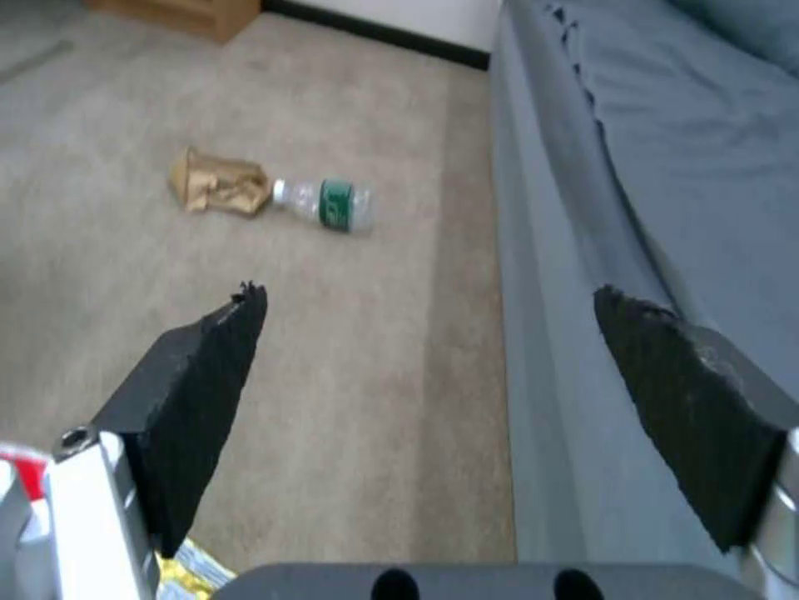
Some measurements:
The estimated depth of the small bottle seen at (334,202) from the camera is 719 mm.
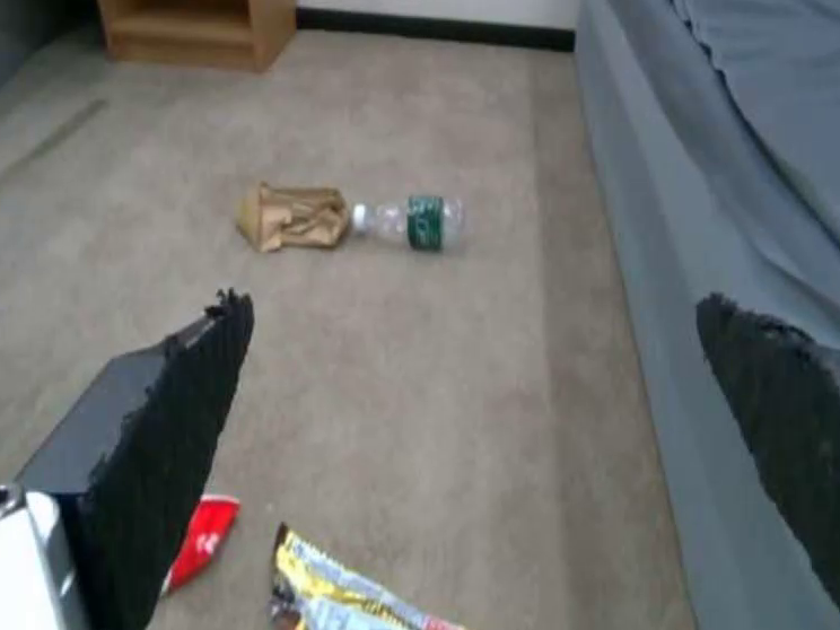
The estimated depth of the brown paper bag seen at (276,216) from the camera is 876 mm.
